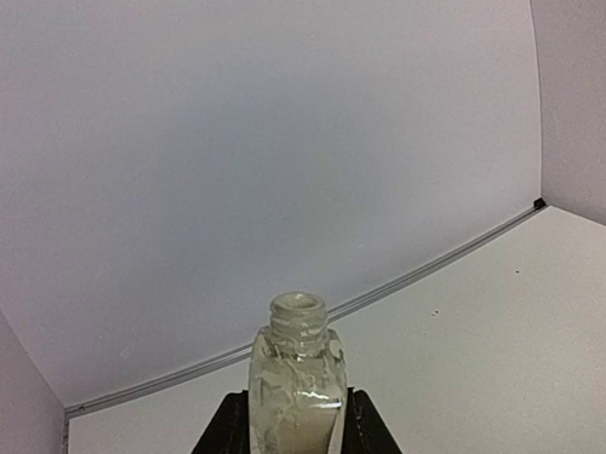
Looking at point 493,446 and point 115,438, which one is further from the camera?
point 115,438

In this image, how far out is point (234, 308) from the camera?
68.4 cm

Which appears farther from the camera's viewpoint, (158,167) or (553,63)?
(553,63)

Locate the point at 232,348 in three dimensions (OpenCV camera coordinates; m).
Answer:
(-0.125, 0.217, 0.710)

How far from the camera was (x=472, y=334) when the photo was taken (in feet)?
1.961

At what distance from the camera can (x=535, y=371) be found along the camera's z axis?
495 mm

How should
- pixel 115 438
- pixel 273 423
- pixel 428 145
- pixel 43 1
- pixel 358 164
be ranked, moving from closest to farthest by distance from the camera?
pixel 273 423 < pixel 43 1 < pixel 115 438 < pixel 358 164 < pixel 428 145

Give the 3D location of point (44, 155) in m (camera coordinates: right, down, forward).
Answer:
(-0.356, -0.093, 0.485)

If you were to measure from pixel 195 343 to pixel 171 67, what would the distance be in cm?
44.9

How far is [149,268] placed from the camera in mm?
602

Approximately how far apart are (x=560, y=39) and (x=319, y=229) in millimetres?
664

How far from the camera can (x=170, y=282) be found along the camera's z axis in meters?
0.624

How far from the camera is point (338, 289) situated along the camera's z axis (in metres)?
0.759

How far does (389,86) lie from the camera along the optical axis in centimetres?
65.9

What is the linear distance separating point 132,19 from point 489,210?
0.791 meters

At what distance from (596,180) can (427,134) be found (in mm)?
436

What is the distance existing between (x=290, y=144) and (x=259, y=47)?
155 millimetres

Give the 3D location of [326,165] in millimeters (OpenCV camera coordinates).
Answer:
(38, -100, 662)

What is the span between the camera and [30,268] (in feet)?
1.725

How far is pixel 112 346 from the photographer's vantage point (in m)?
0.620

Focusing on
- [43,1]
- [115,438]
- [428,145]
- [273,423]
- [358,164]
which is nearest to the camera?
[273,423]

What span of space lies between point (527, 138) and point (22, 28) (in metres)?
0.997

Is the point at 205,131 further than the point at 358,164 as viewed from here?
No
